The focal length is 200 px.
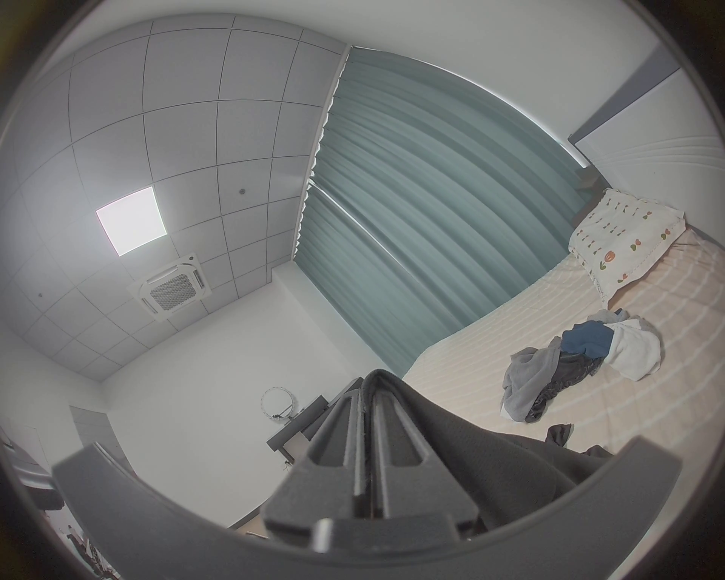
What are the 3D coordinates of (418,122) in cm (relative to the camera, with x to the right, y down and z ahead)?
(46.6, -137.7, 126.6)

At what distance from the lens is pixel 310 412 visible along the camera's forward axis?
92.77 inches

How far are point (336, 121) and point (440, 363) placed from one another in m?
2.540

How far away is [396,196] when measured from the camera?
174.1 cm

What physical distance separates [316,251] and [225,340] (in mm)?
2093

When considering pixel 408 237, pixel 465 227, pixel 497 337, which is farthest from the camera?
pixel 408 237

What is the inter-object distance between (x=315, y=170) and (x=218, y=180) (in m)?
1.190

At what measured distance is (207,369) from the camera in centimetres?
241.1

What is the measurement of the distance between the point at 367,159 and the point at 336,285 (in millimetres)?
1840

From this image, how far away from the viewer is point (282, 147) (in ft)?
5.711

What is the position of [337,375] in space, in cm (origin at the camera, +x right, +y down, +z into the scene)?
(-41.1, 140.7, 307.7)

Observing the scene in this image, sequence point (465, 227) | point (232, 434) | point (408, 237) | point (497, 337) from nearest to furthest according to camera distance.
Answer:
point (497, 337), point (465, 227), point (408, 237), point (232, 434)

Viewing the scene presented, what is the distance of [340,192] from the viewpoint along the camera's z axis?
2145 millimetres

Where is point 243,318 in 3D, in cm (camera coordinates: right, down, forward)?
(-203.5, 48.2, 303.6)

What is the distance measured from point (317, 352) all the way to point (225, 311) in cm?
176.1

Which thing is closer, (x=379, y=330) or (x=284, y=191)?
(x=284, y=191)

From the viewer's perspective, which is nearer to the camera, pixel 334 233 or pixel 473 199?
pixel 473 199

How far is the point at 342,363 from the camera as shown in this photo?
121.38 inches

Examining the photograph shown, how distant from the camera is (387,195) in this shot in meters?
1.789

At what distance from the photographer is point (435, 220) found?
1.604 metres

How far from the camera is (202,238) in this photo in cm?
183.3

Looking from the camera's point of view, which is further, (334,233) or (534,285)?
(334,233)

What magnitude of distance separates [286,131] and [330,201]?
0.973 metres
